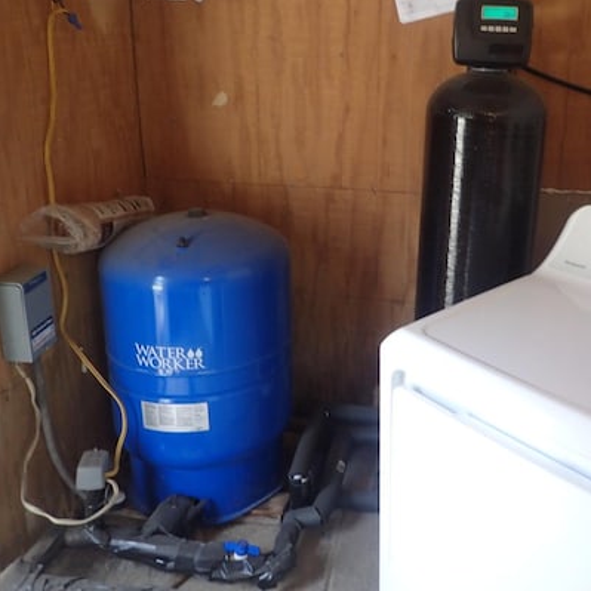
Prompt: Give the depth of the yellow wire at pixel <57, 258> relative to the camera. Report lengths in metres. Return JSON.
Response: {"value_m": 2.03}

